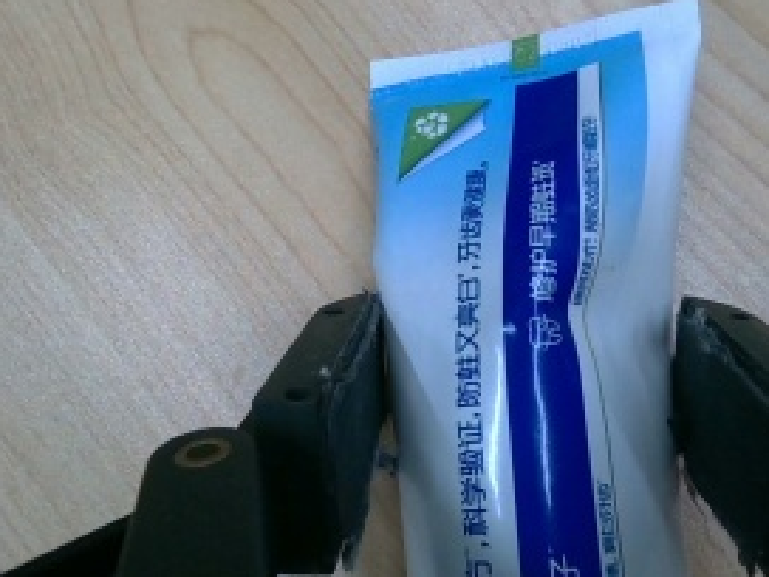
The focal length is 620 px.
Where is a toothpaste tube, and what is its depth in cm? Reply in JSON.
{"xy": [527, 125], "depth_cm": 9.8}
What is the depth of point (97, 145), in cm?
11.3
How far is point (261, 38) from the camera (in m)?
0.117
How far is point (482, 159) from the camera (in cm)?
9.7
